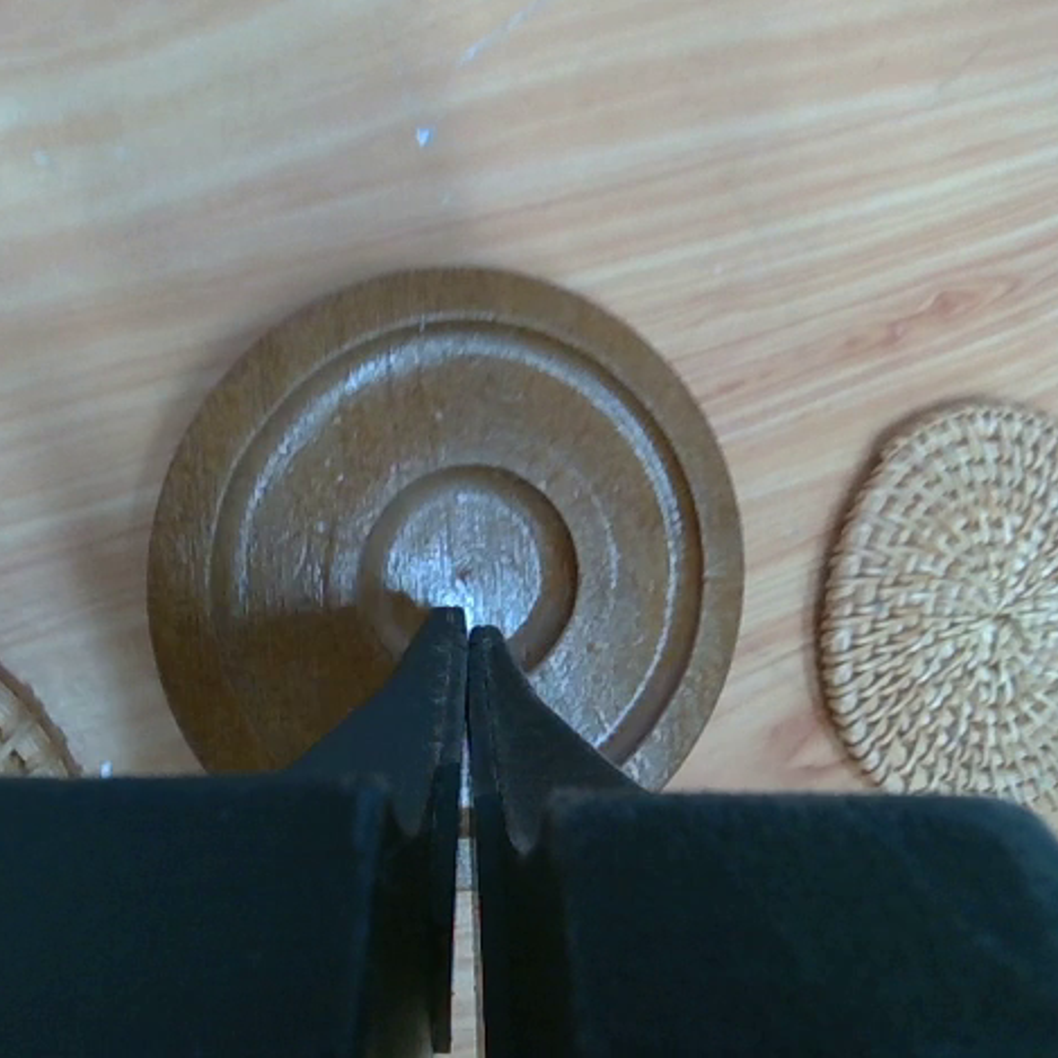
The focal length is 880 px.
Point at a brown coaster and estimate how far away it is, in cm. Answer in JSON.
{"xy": [447, 436], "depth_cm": 15.5}
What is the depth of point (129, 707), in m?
0.146
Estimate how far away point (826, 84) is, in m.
0.189
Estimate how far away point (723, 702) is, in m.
0.184
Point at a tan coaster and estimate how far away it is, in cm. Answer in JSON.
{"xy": [984, 612], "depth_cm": 20.0}
